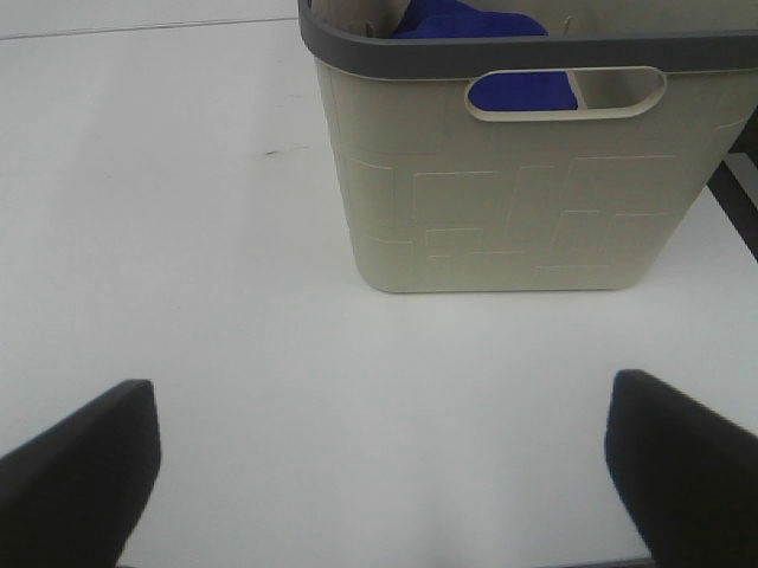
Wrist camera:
With respect to the fingers, the beige basket at (521, 178) is located on the right.
Looking down the gripper's axis, the fingertips are behind the beige basket at (521, 178) by 219 millimeters.
